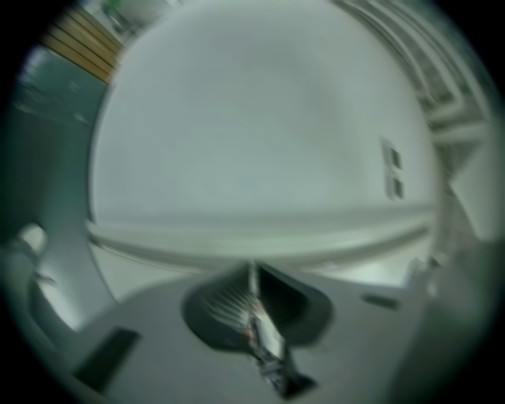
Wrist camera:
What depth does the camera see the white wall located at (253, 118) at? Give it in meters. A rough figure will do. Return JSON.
{"estimate_m": 0.28}
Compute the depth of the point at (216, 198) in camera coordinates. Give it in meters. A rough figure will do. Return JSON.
{"estimate_m": 0.30}
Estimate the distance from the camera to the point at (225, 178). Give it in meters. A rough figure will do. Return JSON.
{"estimate_m": 0.29}
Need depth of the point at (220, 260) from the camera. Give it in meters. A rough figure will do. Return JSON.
{"estimate_m": 0.29}
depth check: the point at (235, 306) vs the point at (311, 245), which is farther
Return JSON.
{"estimate": "point at (311, 245)"}
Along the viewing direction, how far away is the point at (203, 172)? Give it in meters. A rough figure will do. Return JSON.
{"estimate_m": 0.29}
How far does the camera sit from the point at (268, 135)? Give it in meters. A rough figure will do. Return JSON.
{"estimate_m": 0.29}
